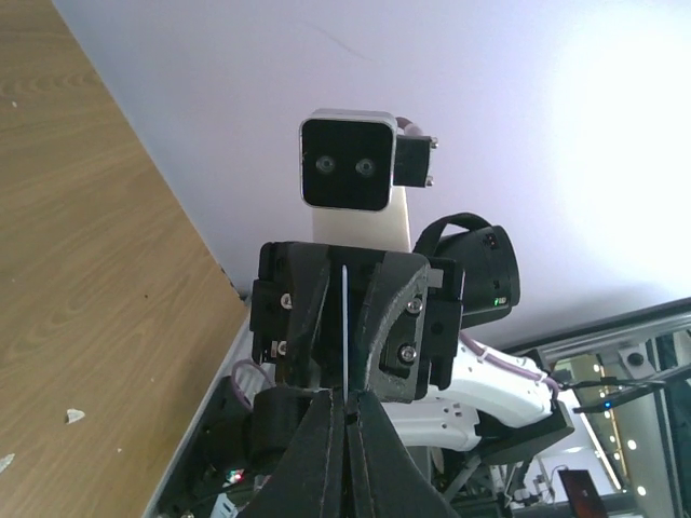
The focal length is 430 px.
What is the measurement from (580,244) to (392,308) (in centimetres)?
65.1

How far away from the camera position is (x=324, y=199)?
19.9 centimetres

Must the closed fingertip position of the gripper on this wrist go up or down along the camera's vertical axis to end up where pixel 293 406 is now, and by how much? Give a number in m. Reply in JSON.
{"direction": "down", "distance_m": 0.126}

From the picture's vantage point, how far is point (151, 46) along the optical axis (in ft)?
1.925

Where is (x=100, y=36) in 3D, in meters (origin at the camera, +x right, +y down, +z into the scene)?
(-0.340, -0.318, 0.585)

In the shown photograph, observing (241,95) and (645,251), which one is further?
(645,251)

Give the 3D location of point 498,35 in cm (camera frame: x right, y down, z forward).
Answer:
(20.1, -29.7, 54.6)

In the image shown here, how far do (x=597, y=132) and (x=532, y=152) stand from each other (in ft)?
0.293

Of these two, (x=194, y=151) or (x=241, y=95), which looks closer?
(x=241, y=95)

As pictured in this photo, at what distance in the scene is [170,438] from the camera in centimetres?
48.0

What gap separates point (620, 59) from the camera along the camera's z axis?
54.7 centimetres

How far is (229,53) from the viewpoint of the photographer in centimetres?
58.3

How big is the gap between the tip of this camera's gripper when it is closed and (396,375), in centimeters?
8.7

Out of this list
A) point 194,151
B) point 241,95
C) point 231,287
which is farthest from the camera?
point 231,287

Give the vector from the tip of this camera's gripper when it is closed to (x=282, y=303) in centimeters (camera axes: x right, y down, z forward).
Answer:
(-3.1, -1.5, 11.0)

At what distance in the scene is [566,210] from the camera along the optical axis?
0.655m

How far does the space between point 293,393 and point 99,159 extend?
37.1cm

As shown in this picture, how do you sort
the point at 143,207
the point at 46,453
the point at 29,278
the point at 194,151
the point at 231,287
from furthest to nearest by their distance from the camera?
1. the point at 231,287
2. the point at 194,151
3. the point at 143,207
4. the point at 29,278
5. the point at 46,453

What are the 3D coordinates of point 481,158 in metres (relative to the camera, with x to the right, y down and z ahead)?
(0.203, -0.156, 0.626)

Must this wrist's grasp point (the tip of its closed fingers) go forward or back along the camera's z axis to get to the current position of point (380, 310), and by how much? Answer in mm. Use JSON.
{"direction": "forward", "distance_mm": 46}

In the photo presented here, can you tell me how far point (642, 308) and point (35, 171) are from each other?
0.908 m

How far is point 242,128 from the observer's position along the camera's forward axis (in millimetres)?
630

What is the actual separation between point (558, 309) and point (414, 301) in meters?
0.671

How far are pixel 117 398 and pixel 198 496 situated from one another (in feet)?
0.490

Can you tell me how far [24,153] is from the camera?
0.424 m

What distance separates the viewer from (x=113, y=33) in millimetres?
582

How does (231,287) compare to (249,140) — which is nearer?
(249,140)
